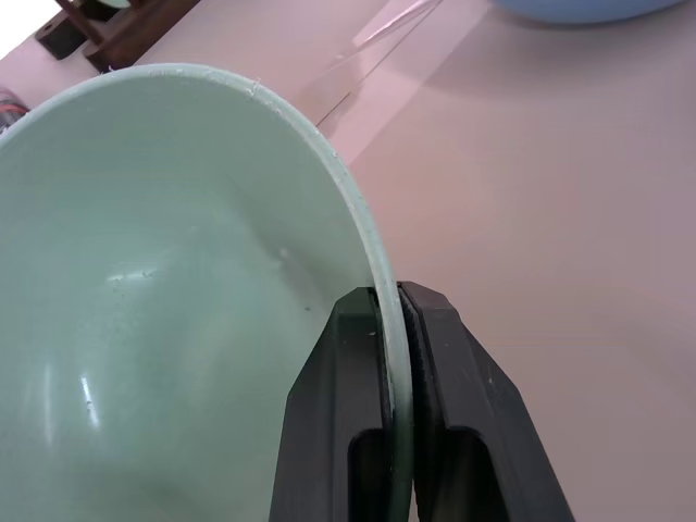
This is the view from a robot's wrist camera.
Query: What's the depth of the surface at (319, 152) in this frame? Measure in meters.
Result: 0.077m
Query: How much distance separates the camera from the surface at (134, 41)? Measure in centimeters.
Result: 32.7cm
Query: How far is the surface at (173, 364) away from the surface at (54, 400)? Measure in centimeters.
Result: 4.0cm
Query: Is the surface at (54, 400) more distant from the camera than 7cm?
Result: yep
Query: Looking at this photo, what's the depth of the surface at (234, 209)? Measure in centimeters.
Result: 12.5cm
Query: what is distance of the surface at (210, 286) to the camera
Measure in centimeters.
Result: 13.4cm
